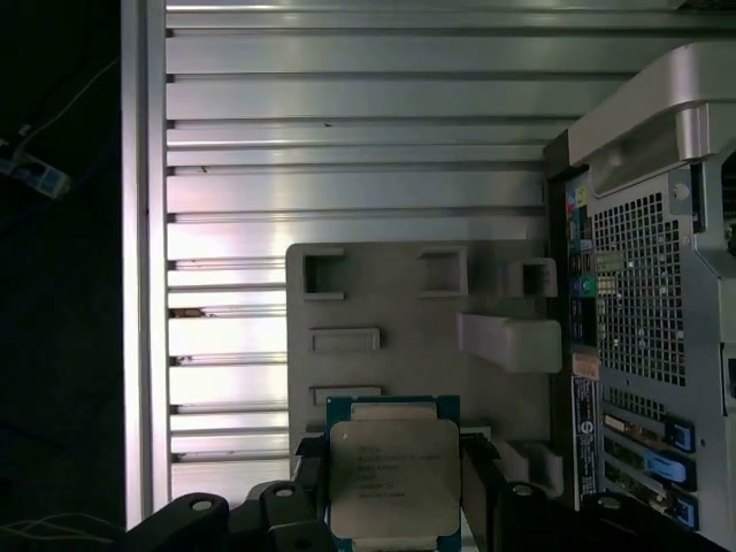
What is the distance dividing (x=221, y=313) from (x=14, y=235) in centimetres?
113.6

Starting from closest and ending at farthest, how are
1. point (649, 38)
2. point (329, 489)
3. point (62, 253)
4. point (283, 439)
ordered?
1. point (329, 489)
2. point (283, 439)
3. point (649, 38)
4. point (62, 253)

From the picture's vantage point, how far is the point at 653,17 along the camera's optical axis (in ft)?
1.31

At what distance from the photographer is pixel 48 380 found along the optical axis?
1.17m

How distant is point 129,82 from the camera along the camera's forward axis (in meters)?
0.38

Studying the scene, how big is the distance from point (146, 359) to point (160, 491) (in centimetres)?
10.8

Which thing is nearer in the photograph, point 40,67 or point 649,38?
point 649,38

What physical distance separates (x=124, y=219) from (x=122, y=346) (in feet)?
3.11

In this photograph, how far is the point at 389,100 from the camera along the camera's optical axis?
38.8 cm

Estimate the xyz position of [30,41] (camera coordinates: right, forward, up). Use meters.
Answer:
(-0.895, 1.195, 0.636)

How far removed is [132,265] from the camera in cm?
37.2

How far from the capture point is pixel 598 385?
0.34 m

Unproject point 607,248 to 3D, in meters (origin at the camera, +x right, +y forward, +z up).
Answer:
(0.169, 0.319, 0.023)

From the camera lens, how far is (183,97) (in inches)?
15.00

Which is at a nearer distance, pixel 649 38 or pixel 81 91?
pixel 649 38

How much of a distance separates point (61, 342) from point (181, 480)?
1.03 meters

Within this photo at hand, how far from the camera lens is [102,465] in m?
1.17
